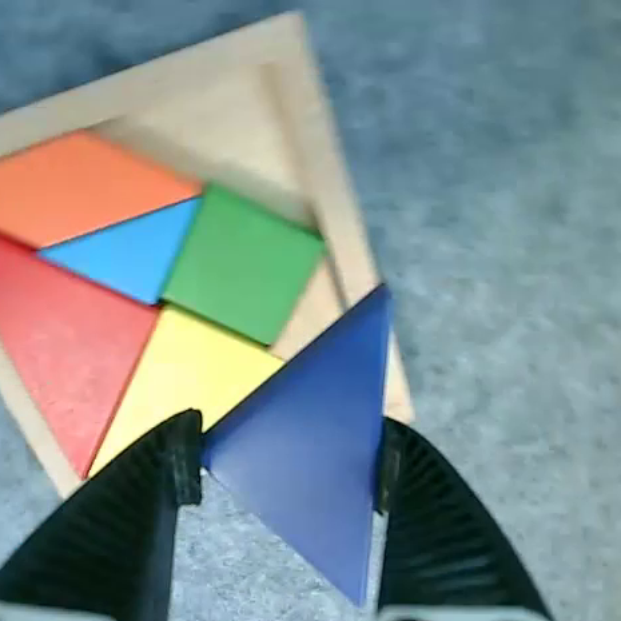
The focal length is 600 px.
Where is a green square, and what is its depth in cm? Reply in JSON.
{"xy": [243, 266], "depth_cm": 16.9}
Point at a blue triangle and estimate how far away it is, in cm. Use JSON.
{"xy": [294, 450], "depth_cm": 11.2}
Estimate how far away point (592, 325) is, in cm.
18.8
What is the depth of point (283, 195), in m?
0.168
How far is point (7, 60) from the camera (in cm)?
15.5
